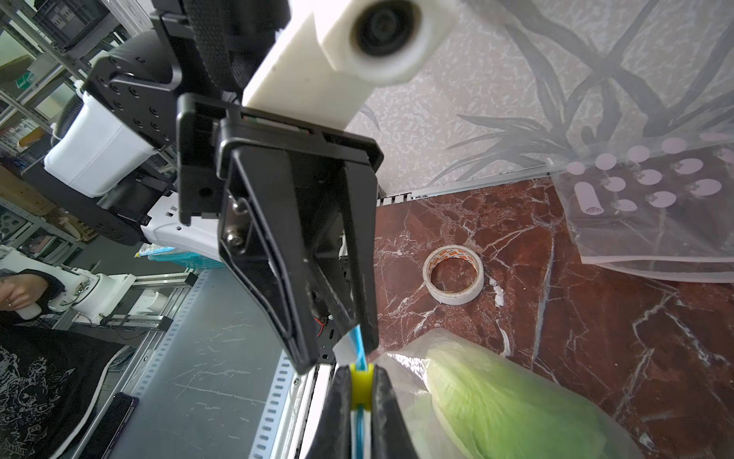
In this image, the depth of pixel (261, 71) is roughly 0.106 m.
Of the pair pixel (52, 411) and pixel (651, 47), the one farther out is pixel (52, 411).
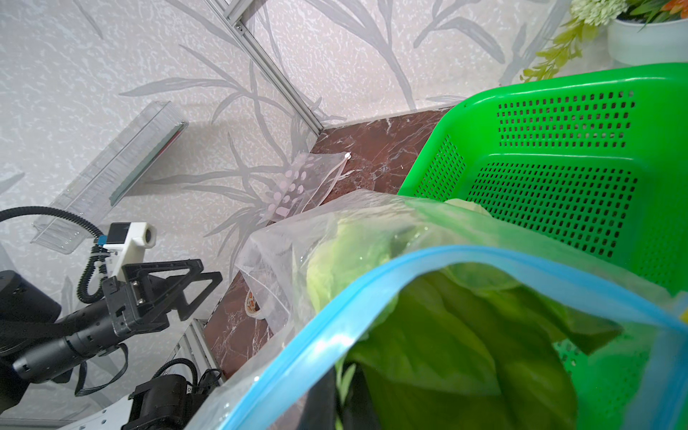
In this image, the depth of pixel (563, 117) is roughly 0.311 m.
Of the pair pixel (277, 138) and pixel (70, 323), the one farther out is pixel (277, 138).
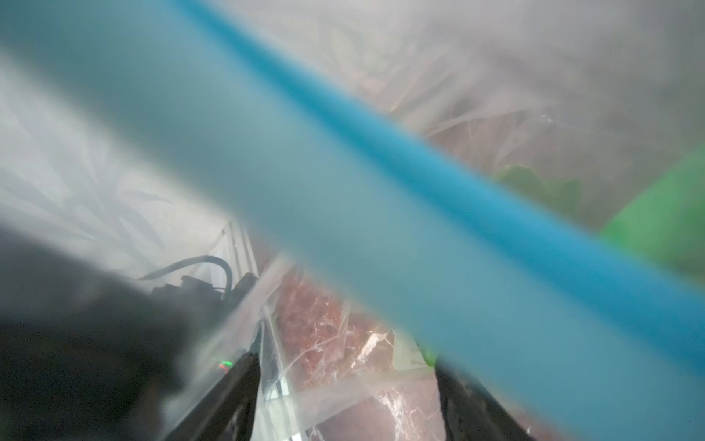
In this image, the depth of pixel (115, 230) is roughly 0.538 m.
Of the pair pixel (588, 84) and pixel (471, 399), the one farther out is pixel (588, 84).
